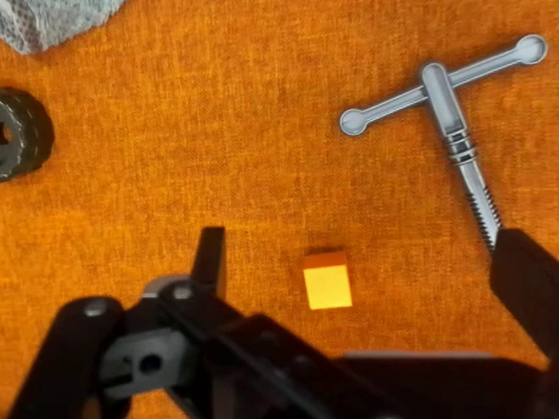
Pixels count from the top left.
The real width of the orange block located at column 325, row 266 is roughly 0.025m.
The estimated depth of the orange block located at column 325, row 266 from the camera is 0.280m.
